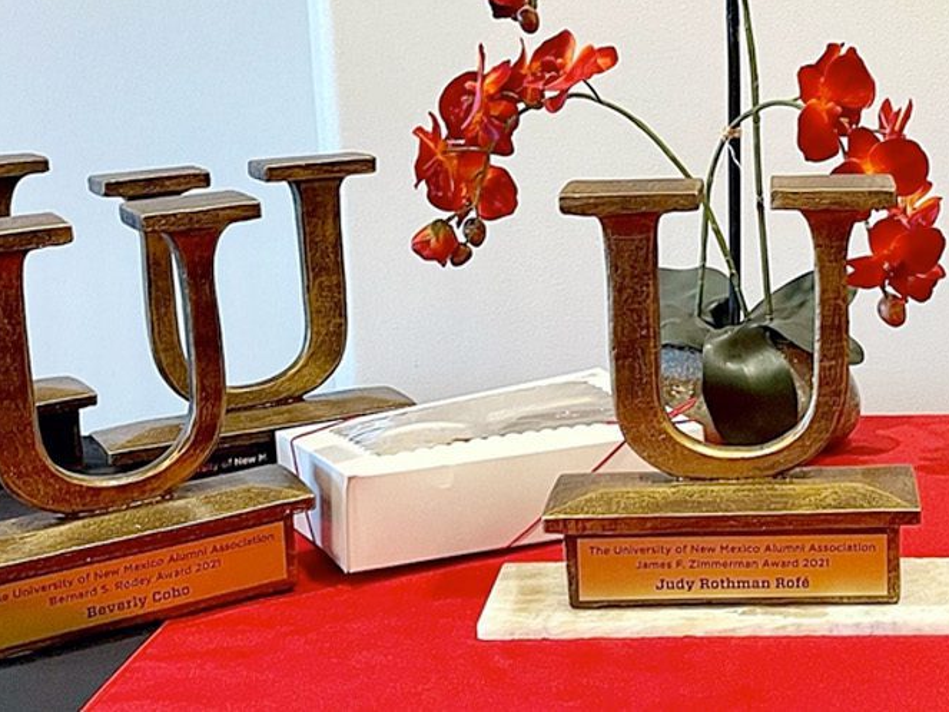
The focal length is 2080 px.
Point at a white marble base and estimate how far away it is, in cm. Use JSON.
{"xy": [915, 613], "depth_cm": 116.2}
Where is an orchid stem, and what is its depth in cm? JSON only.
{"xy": [755, 116], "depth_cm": 138.5}
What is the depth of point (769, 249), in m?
1.706
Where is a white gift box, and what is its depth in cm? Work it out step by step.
Position in the image: (450, 474)
Edges: (294, 520), (693, 423)
Size in the image = √((693 - 294)² + (520 - 423)²) = 411 px
True size ≈ 25.0 cm
Distance from the camera = focal length × true size / size in the image = 2080 × 25.0 / 411 = 126.5 cm
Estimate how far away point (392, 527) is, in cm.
125.5
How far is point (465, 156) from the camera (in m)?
1.298
